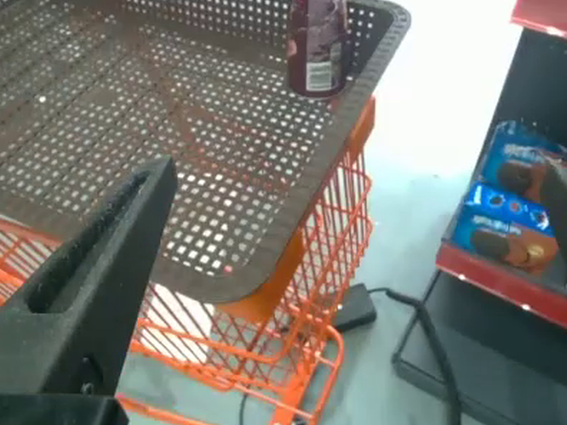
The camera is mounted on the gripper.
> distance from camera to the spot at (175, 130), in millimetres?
446mm
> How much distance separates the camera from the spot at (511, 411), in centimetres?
85.2cm
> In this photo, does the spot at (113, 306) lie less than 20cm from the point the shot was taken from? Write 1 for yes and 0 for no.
1
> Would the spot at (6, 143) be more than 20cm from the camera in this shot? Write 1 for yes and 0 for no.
1
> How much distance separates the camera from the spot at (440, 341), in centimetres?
93.1cm
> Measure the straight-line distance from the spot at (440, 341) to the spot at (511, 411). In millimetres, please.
174mm
